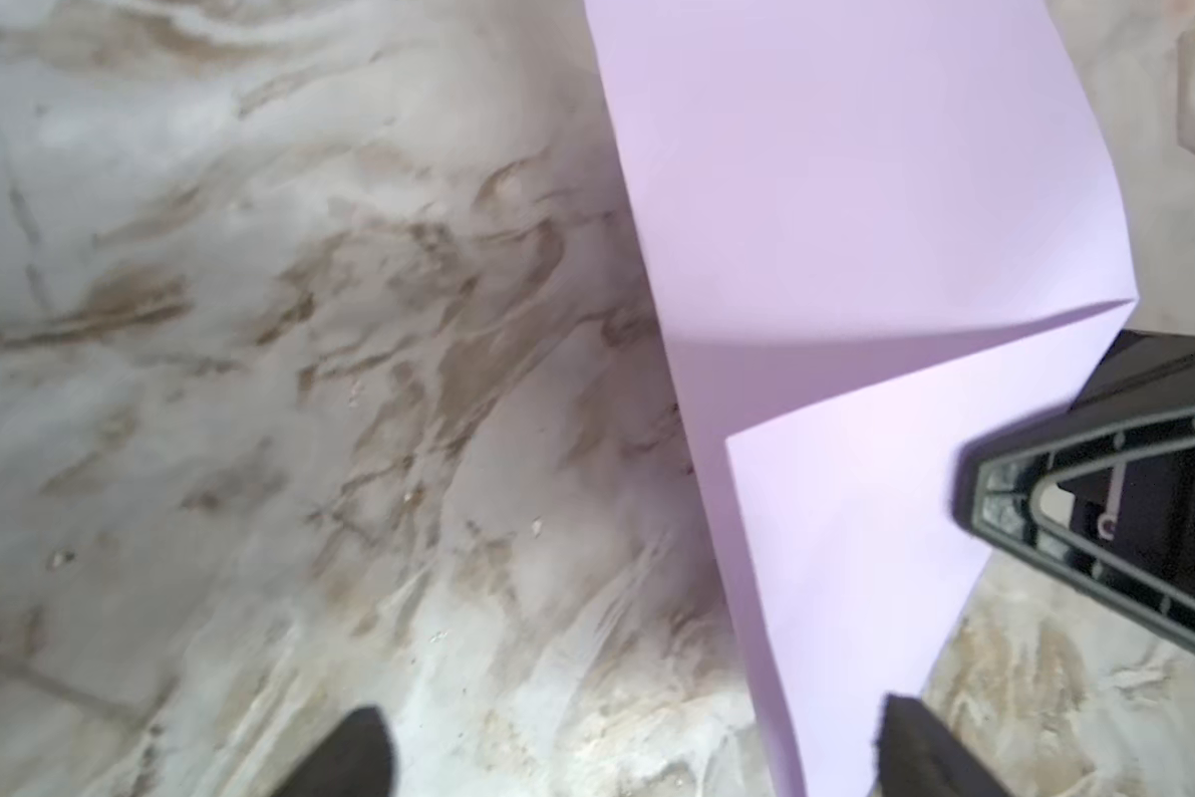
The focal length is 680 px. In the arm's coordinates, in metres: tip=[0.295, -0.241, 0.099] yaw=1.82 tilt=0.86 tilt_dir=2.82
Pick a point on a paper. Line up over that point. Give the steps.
Paper: pixel (854, 168)
Going straight down, the gripper lands at: (433, 657)
Gap right in the image ~ 0.053 m
Gap up in the image ~ 0.096 m
Image right, in the arm's axes = (cos(yaw), sin(yaw)) = (cos(1.82), sin(1.82)) = (-0.247, 0.969)
Image up, in the arm's axes = (-sin(yaw), cos(yaw)) = (-0.969, -0.247)
Move = gap right * image right + gap up * image up = 0.053 * (-0.247, 0.969) + 0.096 * (-0.969, -0.247) = (-0.106, 0.028) m
Target = tip + move = (0.295, -0.241) + (-0.106, 0.028) = (0.189, -0.213) m
Distance to move = sqrt((-0.106)**2 + 0.028**2) = 0.110 m
Lined up before moving (within 0.02 m)? 0.110 >= 0.02, so no
